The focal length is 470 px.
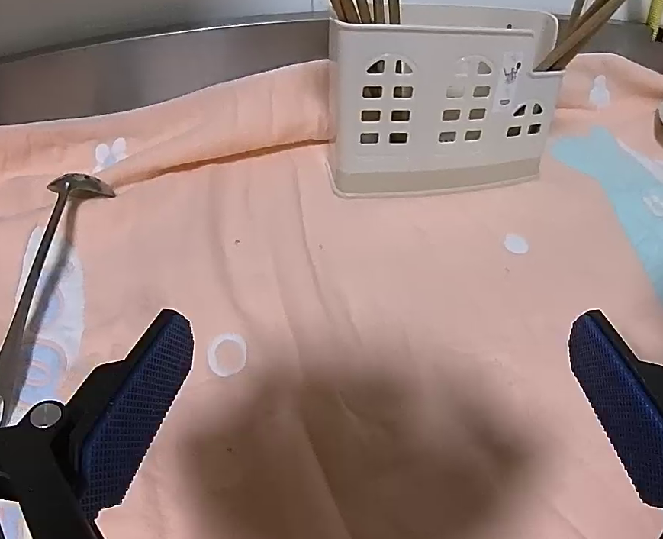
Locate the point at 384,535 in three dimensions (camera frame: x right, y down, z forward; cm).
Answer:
(2.1, 12.5, 19.3)

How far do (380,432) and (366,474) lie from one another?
0.025 m

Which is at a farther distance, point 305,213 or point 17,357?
point 305,213

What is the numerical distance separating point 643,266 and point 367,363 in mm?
230

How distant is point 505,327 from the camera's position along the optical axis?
0.279 metres

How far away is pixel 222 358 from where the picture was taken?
264 mm

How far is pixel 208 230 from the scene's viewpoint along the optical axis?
0.340 meters

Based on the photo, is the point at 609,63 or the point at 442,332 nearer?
the point at 442,332

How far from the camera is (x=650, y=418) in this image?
6.9cm

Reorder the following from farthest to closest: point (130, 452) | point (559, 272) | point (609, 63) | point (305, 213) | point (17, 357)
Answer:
point (609, 63) > point (305, 213) > point (559, 272) > point (17, 357) > point (130, 452)

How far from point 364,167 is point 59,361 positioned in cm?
26.2

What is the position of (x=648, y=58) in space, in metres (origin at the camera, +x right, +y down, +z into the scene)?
(0.415, -0.262, 0.467)

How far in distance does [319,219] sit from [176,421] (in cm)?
18.5

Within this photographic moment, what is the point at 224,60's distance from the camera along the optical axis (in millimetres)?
380

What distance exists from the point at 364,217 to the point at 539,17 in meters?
0.232

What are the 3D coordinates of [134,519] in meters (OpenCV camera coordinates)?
(-0.097, 0.125, 0.191)

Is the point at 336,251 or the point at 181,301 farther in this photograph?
the point at 336,251

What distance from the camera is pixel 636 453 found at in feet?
0.239

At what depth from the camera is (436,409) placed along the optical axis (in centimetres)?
24.1

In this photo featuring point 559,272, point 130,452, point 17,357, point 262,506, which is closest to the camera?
point 130,452

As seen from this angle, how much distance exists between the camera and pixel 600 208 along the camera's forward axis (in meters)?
0.361

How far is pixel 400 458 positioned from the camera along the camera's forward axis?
0.222 meters

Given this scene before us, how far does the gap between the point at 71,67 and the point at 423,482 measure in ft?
1.368
